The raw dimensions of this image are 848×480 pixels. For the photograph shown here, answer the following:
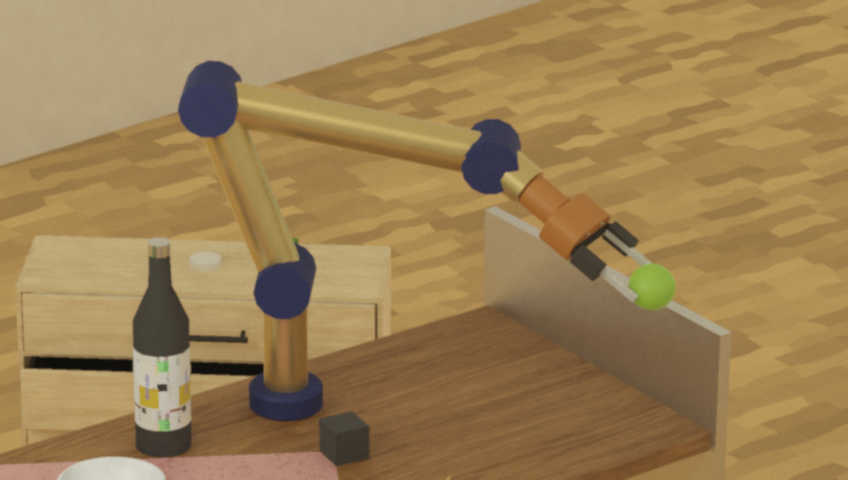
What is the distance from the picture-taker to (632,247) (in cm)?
489.4

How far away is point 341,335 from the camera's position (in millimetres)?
5816

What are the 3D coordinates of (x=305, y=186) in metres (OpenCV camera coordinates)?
(-0.256, -0.116, 7.726)

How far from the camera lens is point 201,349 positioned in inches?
229.96

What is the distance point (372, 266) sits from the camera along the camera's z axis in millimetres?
5915

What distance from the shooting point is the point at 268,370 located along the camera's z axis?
4922mm

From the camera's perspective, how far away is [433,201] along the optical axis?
765.6 centimetres

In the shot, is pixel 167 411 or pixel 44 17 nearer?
pixel 167 411

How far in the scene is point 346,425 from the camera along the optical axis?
4.800m

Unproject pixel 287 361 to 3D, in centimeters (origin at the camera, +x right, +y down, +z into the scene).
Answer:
(-18.7, 16.7, 490.4)

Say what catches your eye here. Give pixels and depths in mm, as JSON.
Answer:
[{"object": "block", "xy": [344, 438], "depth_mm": 4788}]

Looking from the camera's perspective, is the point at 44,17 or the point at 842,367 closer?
the point at 842,367

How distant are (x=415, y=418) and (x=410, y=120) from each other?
16.31 inches

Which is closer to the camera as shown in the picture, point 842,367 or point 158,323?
point 158,323

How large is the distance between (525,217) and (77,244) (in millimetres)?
1783

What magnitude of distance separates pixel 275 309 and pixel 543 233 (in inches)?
14.90

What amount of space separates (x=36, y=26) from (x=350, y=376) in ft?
9.468

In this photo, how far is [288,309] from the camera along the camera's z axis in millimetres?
4858
